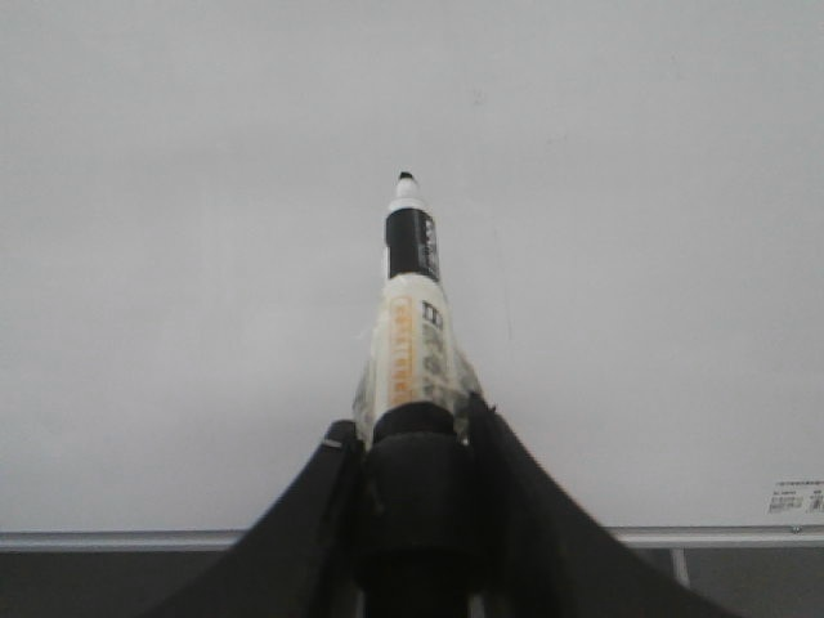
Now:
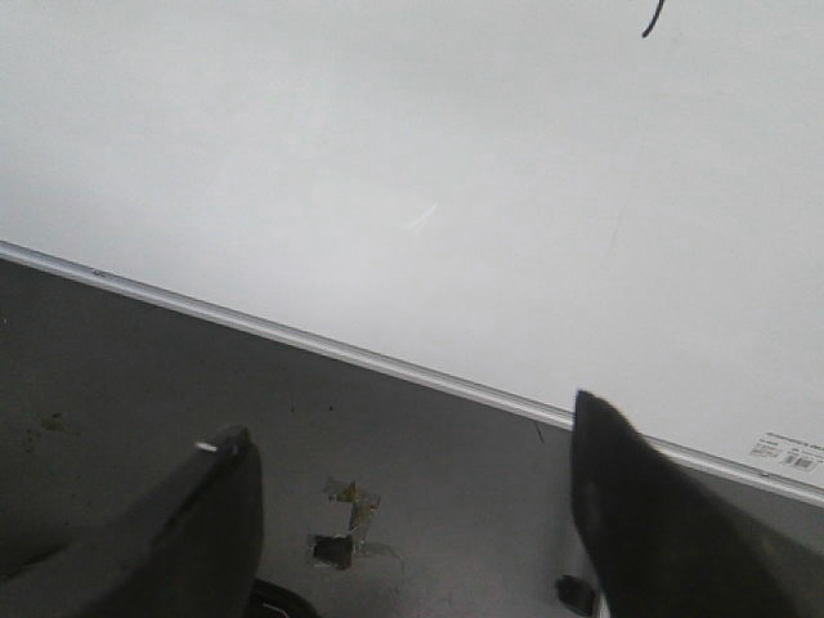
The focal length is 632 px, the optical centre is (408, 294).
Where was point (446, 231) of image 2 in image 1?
[328, 374]
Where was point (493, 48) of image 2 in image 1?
[290, 172]
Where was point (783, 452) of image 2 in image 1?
[805, 499]
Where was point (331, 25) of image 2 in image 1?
[108, 202]
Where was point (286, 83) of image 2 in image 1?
[88, 275]
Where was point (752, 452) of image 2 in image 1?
[771, 509]
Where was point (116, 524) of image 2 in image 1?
on the gripper
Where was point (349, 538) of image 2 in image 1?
out of view
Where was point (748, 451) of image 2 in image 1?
[767, 509]
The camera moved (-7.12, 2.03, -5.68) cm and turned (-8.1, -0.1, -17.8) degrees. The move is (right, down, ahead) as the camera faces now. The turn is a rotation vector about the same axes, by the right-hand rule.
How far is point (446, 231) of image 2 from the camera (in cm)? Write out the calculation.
In image 1: (328, 374)
Lens distortion: small
Without the rotation = (328, 374) rotated by (8.1, 0.1, 17.8) degrees = (323, 258)
Parallax in x = 323 - 446 = -123 px
Pixels from centre = 323 - 408 = -85 px
Depth = (focal length * move right - pixels from centre * move ahead) / parallax = (632 * (-7.12) - (-85) * (-5.68)) / (-123) = (-4499.84 - 482.8) / (-123) = -4982.64 / (-123) = 40.5 cm
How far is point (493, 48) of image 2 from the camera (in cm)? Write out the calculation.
In image 1: (290, 172)
Lens distortion: small
Without the rotation = (290, 172) rotated by (8.1, 0.1, 17.8) degrees = (345, 46)
Parallax in x = 345 - 493 = -148 px
Pixels from centre = 345 - 408 = -63 px
Depth = (focal length * move right - pixels from centre * move ahead) / parallax = (632 * (-7.12) - (-63) * (-5.68)) / (-148) = (-4499.84 - 357.84) / (-148) = -4857.68 / (-148) = 32.8 cm
